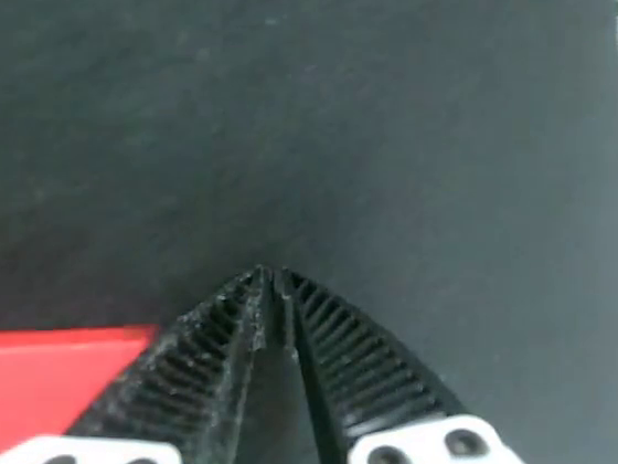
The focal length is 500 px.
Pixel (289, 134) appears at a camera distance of 12.7 cm.
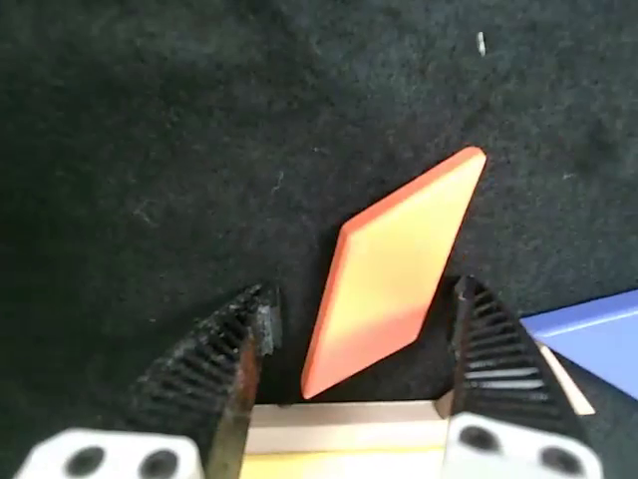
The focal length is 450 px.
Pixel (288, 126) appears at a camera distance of 11.0 cm.
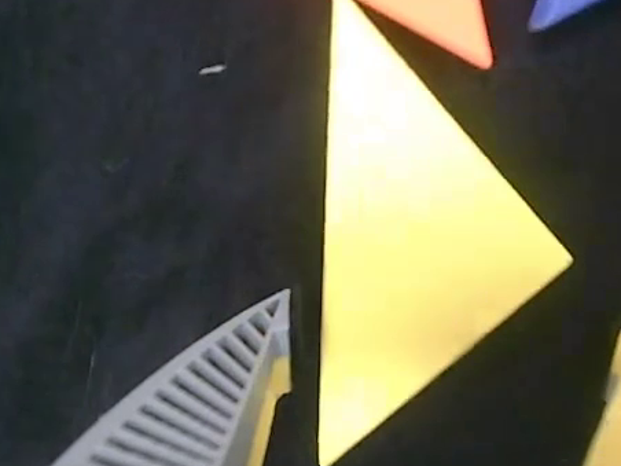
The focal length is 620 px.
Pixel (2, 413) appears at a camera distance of 13.8 cm.
